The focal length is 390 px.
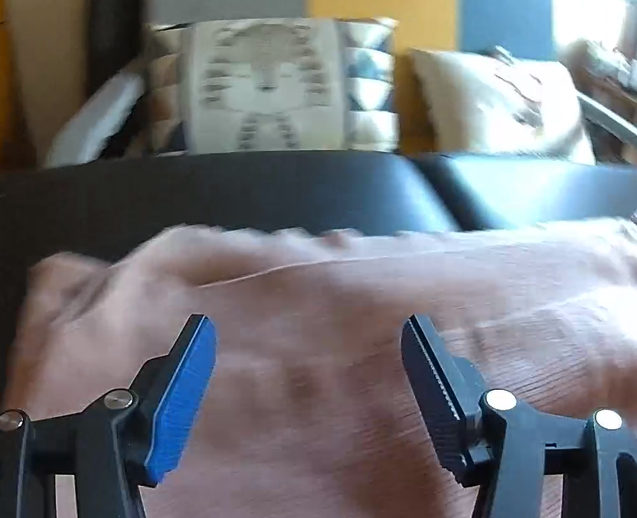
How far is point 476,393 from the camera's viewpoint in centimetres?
8.0

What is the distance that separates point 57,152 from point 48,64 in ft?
2.609

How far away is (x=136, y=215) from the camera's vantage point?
307 mm

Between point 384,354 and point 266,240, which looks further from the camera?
point 266,240

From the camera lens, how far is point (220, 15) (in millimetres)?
720

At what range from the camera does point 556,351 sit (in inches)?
6.50

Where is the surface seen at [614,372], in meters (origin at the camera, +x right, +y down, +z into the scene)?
(0.154, 0.064, 0.155)

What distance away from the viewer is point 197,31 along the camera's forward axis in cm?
66.8

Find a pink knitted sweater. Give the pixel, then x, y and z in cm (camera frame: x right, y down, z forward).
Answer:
[376, 281], at (2.9, 1.1, 19.3)

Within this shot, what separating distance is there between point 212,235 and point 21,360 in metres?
0.137

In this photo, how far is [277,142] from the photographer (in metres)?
0.740

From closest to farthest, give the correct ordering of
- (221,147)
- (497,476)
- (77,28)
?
(497,476), (221,147), (77,28)

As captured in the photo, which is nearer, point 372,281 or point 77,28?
point 372,281

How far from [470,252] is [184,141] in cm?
64.6

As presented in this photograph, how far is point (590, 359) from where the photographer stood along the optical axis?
16.0 centimetres

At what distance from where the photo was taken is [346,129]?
2.476 ft

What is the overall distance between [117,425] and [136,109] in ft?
2.802

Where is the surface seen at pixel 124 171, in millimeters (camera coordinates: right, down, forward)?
(-201, -87, 360)
